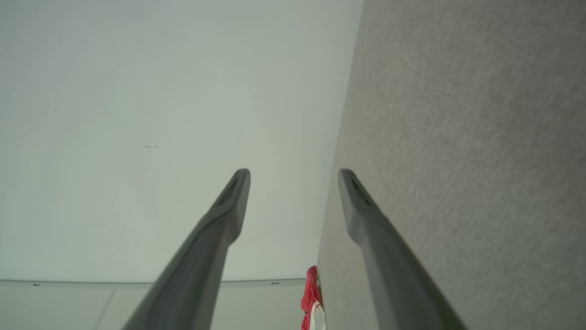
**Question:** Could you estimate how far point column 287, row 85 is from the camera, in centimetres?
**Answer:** Point column 287, row 85 sits about 57.4 cm away.

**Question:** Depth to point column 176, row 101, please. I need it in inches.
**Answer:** Around 23.0 in.

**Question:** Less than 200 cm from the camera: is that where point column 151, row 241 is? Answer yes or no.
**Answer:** yes

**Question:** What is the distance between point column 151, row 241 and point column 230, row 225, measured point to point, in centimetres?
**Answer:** Around 103.9 cm, point to point.

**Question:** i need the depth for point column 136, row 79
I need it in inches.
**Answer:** Roughly 21.3 in from the viewpoint.

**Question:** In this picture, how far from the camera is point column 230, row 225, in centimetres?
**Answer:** That's 8.3 cm.

